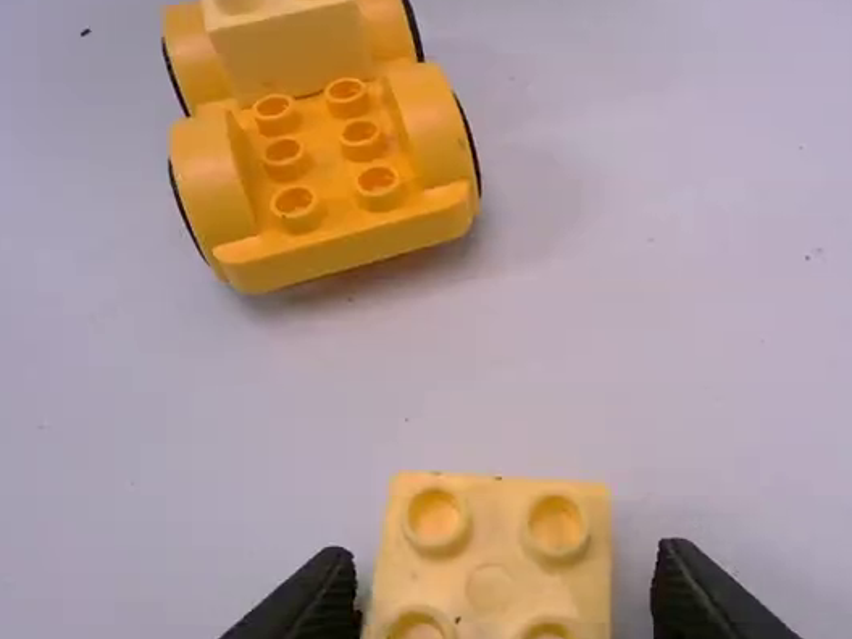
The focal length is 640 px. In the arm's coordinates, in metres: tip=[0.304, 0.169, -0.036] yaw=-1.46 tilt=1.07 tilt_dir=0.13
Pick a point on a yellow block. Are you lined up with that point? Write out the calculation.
Yellow block: at (352, 175)
Going straight down, the gripper lands at: (508, 580)
Error right in the image: about -0.031 m
Error up in the image: about 0.076 m
Image right, in the arm's axes = (cos(yaw), sin(yaw)) = (cos(-1.46), sin(-1.46)) = (0.111, -0.994)
Image up, in the arm's axes = (-sin(yaw), cos(yaw)) = (0.994, 0.111)
Move = error right * image right + error up * image up = -0.031 * (0.111, -0.994) + 0.076 * (0.994, 0.111) = (0.072, 0.039) m
Goal = tip + move = (0.304, 0.169) + (0.072, 0.039) = (0.376, 0.208) m
Length of the move = sqrt(0.072^2 + 0.039^2) = 0.082 m
Lined up (within 0.02 m)? 0.082 >= 0.02, so no
